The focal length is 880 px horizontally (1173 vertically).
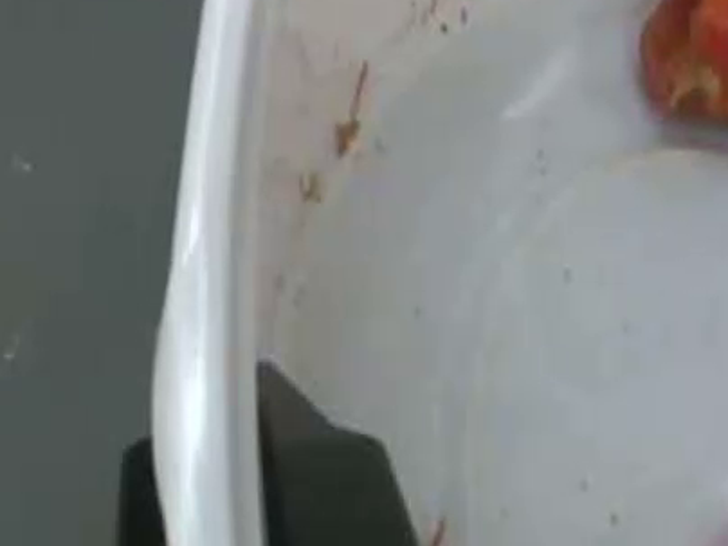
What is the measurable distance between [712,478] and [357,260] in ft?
0.231

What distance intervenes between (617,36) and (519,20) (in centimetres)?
2.1

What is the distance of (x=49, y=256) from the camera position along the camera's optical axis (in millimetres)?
155

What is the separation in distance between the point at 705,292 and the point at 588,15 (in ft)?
0.149

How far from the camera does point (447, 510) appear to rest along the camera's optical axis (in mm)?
158

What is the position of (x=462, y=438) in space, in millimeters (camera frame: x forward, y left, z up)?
(162, -16, -23)

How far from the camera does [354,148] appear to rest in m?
0.163

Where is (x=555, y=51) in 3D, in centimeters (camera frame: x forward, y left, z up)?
(18.1, -3.5, 3.1)

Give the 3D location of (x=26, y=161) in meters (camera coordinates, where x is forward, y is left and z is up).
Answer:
(0.158, 0.064, 0.016)

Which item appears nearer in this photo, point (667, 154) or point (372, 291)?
point (372, 291)

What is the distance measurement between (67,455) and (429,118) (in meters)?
0.082

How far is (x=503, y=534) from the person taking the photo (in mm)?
160

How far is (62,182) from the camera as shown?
0.159 meters

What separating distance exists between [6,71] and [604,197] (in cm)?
11.6

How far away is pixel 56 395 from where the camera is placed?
15.0cm

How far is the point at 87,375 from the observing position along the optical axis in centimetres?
15.2

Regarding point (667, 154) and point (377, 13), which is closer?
point (377, 13)

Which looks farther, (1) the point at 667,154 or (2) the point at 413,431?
(1) the point at 667,154

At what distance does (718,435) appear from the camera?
175 millimetres

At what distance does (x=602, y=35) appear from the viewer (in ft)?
0.609

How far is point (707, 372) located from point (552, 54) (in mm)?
53
